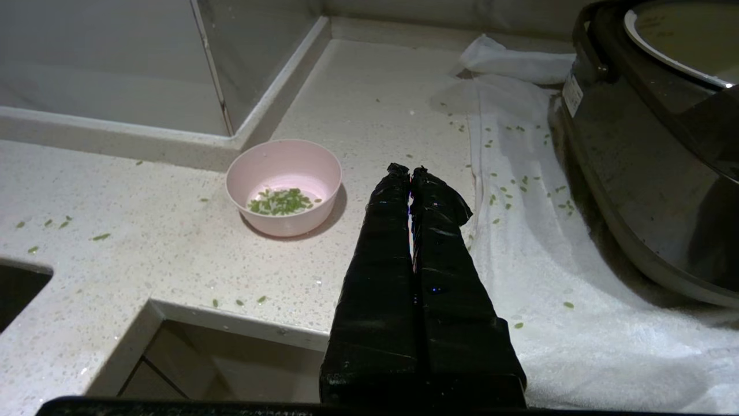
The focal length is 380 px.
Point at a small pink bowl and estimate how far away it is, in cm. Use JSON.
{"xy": [283, 163], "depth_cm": 44.1}
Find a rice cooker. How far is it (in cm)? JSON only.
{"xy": [650, 94], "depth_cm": 30.6}
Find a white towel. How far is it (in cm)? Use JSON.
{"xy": [627, 348], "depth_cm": 31.9}
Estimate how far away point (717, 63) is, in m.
0.459
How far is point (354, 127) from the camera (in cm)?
53.7
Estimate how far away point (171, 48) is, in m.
0.368
